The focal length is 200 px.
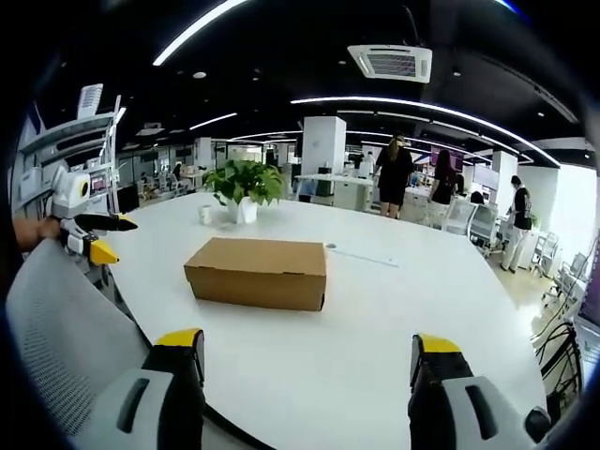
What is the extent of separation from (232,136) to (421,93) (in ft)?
18.542

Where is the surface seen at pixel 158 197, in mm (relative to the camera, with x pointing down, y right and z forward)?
(-1162, -3897, 4045)

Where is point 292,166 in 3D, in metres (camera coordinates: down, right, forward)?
(-2.218, -0.452, 5.552)

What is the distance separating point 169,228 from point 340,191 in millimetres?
3028

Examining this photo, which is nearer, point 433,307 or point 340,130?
point 433,307

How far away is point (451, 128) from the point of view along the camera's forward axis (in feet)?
13.180

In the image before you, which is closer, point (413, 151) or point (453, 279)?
point (453, 279)

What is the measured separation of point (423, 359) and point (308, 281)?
29.9 centimetres

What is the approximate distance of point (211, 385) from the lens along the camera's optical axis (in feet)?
0.697

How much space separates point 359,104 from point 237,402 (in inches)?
226.30

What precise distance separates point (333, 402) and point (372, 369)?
0.088m

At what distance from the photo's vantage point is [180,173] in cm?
471.6

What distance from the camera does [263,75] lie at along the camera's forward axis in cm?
259.8

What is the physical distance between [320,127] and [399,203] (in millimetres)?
3918

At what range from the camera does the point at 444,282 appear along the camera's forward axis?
0.490m

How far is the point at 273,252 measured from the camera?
1.423 feet

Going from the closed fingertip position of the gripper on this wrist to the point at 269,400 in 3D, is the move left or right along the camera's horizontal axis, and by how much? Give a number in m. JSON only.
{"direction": "left", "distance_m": 0.064}

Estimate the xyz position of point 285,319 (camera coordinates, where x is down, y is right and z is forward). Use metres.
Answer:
(0.154, -0.043, 0.370)

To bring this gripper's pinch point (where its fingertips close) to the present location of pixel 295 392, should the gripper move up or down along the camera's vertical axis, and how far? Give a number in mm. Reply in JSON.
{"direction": "down", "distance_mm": 162}

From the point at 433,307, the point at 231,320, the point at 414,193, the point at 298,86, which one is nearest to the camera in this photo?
the point at 231,320

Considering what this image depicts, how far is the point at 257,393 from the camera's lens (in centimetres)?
21.6

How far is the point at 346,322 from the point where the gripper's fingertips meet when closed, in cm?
26.8

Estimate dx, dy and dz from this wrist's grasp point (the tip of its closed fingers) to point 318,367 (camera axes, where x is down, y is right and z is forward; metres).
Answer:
(0.144, 0.006, 0.142)

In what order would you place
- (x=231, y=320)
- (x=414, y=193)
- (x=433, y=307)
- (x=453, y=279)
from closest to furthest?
1. (x=231, y=320)
2. (x=433, y=307)
3. (x=453, y=279)
4. (x=414, y=193)

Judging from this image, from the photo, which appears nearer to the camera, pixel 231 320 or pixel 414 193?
pixel 231 320

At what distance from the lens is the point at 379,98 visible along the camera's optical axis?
3206 millimetres

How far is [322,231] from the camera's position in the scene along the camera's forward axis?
84.8 centimetres
